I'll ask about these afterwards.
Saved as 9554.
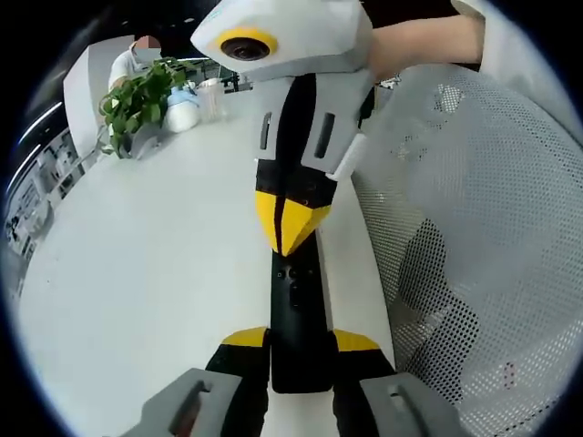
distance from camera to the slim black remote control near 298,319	5 inches
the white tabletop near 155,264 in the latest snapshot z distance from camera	6 inches
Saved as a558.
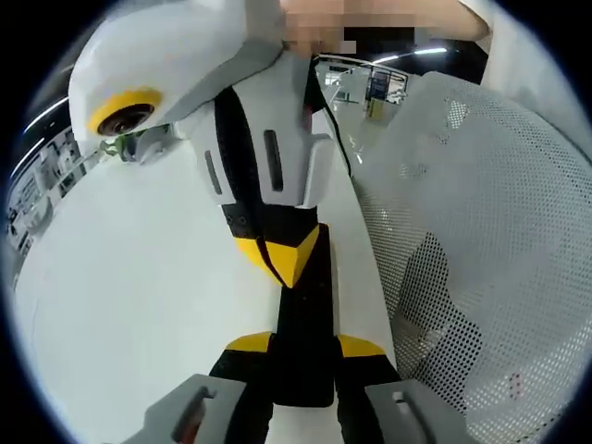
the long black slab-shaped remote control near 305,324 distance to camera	4 inches
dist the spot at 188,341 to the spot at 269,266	4 inches
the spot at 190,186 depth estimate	10 inches
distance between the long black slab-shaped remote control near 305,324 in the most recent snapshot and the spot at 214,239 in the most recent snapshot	5 inches
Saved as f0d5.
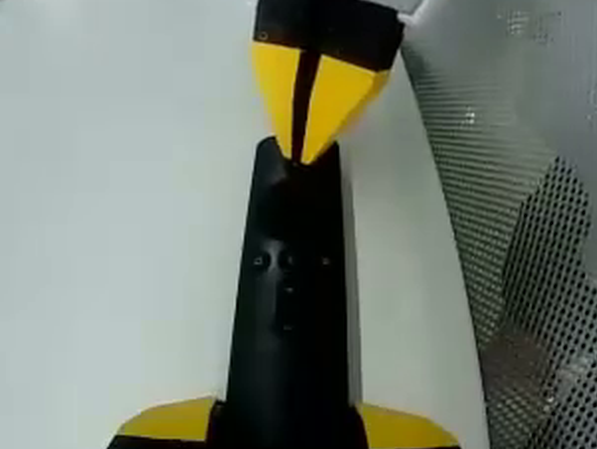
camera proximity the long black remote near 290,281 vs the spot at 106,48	The long black remote near 290,281
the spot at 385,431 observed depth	4 inches
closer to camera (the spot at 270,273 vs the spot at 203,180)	The spot at 270,273
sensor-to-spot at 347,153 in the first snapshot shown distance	4 inches
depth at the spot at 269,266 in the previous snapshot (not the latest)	5 inches
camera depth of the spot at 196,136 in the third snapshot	8 inches
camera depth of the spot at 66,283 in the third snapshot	6 inches
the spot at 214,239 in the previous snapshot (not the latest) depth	7 inches
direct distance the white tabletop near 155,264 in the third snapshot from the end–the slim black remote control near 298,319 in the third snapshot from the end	6 inches
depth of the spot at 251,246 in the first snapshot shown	7 inches
